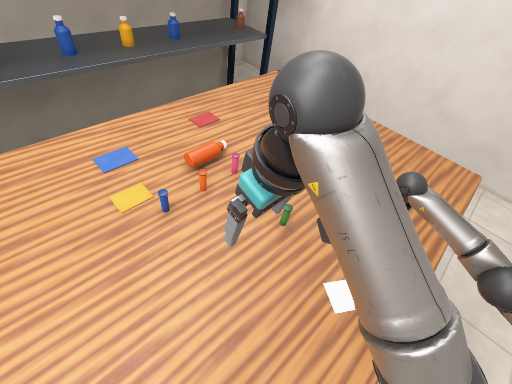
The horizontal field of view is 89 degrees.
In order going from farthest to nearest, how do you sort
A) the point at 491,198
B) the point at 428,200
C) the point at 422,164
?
the point at 491,198, the point at 422,164, the point at 428,200

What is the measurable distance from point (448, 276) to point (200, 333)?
6.500ft

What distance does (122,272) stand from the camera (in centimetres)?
74.2

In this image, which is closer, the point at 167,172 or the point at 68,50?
the point at 167,172

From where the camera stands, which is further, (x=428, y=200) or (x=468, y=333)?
(x=468, y=333)

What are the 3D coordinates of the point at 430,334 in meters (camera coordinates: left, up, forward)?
(-0.119, -0.097, 0.178)

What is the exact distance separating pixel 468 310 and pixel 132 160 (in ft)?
7.27

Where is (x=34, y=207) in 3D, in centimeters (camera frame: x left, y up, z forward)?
(72.0, -5.0, 84.9)

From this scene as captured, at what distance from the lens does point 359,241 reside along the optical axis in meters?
0.18

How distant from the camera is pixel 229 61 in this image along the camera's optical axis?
3024 mm

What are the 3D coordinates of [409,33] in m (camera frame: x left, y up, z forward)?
(-1.468, 1.516, 2.499)

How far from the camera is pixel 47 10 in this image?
1767 millimetres

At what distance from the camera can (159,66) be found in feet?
8.39

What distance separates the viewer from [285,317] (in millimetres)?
716

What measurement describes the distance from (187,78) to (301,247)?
2.61 meters

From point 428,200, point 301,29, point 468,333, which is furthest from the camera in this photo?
point 301,29

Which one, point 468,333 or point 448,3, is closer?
point 468,333

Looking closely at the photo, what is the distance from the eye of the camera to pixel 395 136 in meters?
1.46

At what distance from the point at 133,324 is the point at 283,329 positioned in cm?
38.4

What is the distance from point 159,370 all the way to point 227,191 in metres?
0.59

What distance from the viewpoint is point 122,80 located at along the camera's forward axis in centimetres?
238.4

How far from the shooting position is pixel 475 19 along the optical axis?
7.057 feet

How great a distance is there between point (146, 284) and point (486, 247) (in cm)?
81.8
